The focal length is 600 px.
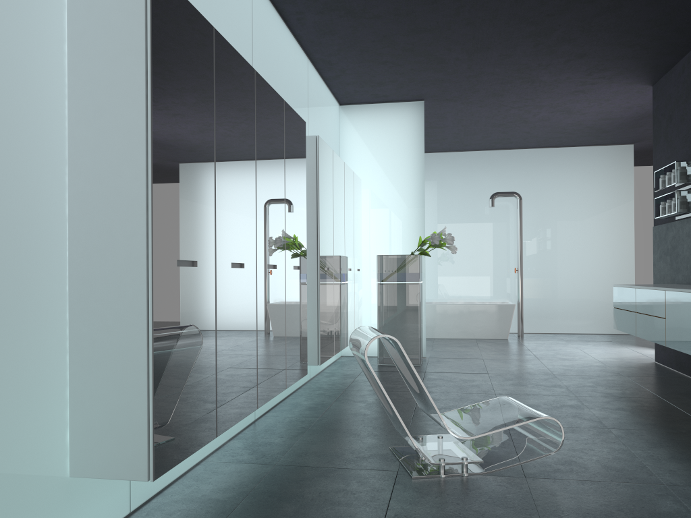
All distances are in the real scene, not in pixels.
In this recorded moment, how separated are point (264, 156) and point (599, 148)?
9837 millimetres

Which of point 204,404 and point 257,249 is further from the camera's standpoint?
point 257,249

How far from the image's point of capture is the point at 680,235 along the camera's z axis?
7208mm

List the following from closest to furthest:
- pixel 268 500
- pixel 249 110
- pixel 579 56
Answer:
1. pixel 268 500
2. pixel 249 110
3. pixel 579 56

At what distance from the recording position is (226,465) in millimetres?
3871

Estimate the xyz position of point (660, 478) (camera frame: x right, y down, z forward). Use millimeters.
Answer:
(1879, 1233, 3571)

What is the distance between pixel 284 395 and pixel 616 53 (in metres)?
5.43

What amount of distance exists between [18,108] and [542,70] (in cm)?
671

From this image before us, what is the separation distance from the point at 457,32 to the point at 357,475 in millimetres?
4752

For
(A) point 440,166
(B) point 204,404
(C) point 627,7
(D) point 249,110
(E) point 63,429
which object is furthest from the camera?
(A) point 440,166

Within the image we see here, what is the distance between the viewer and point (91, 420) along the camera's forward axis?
2.59m

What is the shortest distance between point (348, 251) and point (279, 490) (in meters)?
4.22

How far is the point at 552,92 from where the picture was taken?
27.8 ft

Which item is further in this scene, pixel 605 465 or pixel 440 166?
pixel 440 166

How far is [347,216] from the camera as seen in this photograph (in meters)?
7.27

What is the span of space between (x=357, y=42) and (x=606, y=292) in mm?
7941

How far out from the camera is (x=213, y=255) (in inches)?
126

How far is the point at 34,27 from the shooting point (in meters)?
2.41

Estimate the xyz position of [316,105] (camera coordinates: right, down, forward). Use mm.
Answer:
(-358, -2082, 7477)

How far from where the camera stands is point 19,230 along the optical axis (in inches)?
91.3

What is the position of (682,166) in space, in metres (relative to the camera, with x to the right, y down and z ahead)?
(3.76, -1.18, 6.67)

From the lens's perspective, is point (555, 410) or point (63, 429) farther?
point (555, 410)

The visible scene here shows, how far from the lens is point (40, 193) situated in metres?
2.44
